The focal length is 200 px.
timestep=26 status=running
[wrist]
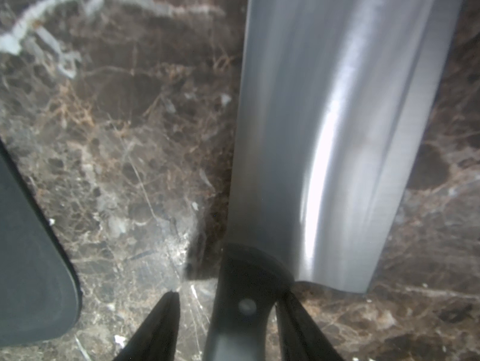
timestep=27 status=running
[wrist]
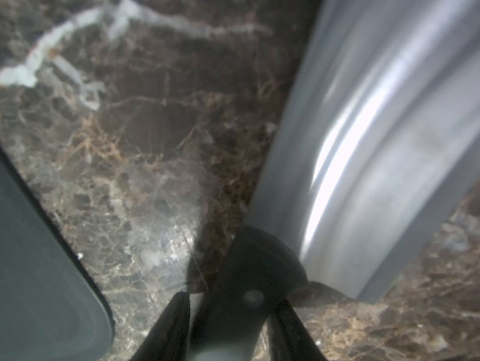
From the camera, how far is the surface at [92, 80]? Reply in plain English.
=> Approximately 2.6 inches.
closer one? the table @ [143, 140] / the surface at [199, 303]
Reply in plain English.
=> The table @ [143, 140] is nearer the lens.
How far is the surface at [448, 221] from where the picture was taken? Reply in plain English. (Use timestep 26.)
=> It's 3.5 inches away.
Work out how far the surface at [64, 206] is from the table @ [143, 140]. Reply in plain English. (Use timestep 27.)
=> Straight line: 1.9 inches.
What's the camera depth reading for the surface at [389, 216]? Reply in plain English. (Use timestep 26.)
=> It's roughly 3.3 inches from the lens.
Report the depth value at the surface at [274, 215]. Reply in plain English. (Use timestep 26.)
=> 3.4 inches or so.
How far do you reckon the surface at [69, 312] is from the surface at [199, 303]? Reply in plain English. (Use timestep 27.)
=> Roughly 3.0 inches in a straight line.
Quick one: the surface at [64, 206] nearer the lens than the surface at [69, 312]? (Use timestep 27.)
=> yes
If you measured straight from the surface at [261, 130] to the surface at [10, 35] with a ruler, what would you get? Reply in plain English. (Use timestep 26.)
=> I'd say 4.0 inches.
